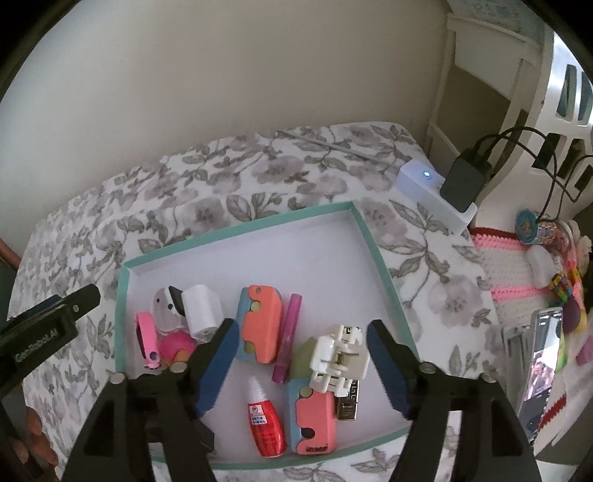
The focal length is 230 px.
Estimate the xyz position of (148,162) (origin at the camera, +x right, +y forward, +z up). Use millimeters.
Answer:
(-337, 387, 218)

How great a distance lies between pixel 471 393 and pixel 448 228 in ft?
0.82

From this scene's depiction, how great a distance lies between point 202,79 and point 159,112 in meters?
0.12

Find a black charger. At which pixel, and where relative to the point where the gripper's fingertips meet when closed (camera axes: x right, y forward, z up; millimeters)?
(465,182), offset (182, 64, 124)

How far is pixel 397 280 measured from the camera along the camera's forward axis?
0.738ft

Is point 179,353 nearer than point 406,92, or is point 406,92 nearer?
point 179,353

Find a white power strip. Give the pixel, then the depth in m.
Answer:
(430, 189), 0.245 m

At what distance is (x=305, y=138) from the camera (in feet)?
1.15

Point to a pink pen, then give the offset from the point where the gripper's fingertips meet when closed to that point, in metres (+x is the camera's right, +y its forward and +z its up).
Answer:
(288,337), offset (-0.011, 0.059, -0.029)

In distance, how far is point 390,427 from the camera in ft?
0.51

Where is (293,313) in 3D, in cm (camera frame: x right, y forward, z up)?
(-0.6, 19.8, -4.6)

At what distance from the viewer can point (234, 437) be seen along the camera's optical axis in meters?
0.16

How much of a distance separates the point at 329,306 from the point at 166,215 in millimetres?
257

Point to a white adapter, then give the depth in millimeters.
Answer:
(202,308), 180 millimeters

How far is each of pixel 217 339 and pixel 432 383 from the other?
8.5 cm

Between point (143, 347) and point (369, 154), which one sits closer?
point (143, 347)

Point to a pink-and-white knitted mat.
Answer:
[512,267]

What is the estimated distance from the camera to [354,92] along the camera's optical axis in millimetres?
346

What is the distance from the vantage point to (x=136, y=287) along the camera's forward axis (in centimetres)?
24.1

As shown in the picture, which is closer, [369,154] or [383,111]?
[369,154]

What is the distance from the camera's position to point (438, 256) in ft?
0.77

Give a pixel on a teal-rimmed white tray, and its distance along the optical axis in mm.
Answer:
[365,230], 225 mm

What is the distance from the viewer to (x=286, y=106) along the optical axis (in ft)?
1.21
